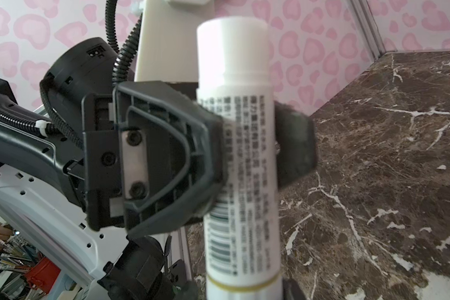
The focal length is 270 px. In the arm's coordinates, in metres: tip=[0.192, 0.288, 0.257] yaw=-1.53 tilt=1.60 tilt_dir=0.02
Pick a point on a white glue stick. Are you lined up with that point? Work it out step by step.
White glue stick: at (237, 150)
Spot straight below the gripper: (234, 273)
Gap right in the image ≈ 0.025 m
Gap up in the image ≈ 0.002 m
Image right, in the arm's axes = (cos(yaw), sin(yaw)) = (cos(-1.53), sin(-1.53)) = (0.041, -0.999)
Image up, in the arm's axes = (-sin(yaw), cos(yaw)) = (0.999, 0.041)
Move = gap right · image right + gap up · image up = 0.025 · (0.041, -0.999) + 0.002 · (0.999, 0.041) = (0.003, -0.025) m
Goal = tip + move = (0.192, 0.288) + (0.003, -0.025) = (0.195, 0.263) m
Length of the move = √(0.003² + (-0.025)²) = 0.025 m
Lined up (within 0.02 m)? 0.025 ≥ 0.02, so no
